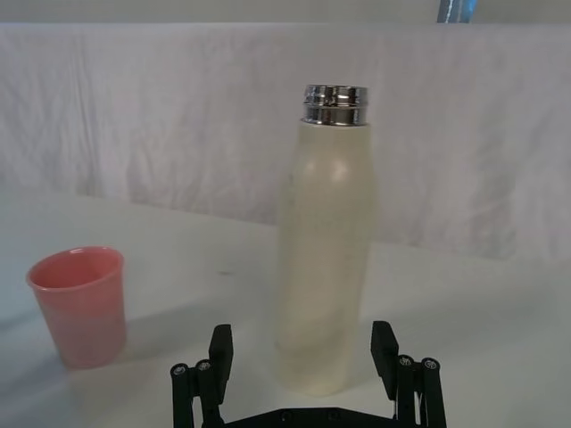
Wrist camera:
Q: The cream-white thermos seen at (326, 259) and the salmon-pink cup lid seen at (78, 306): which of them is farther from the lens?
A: the salmon-pink cup lid
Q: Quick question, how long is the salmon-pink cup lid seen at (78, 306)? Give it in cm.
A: approximately 10 centimetres
